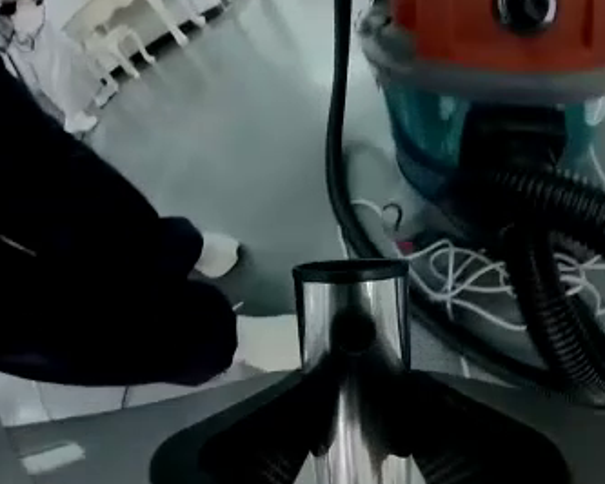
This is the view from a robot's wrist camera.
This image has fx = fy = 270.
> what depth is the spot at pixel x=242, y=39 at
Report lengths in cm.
137.3 cm
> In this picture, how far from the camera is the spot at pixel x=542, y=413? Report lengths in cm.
4.3 cm
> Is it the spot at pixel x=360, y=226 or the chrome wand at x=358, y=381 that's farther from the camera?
the spot at pixel x=360, y=226
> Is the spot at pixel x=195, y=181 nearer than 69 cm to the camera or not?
no
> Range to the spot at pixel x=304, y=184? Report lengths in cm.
65.2 cm
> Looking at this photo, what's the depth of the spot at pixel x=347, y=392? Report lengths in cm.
8.6 cm
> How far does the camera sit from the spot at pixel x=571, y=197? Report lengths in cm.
10.4 cm
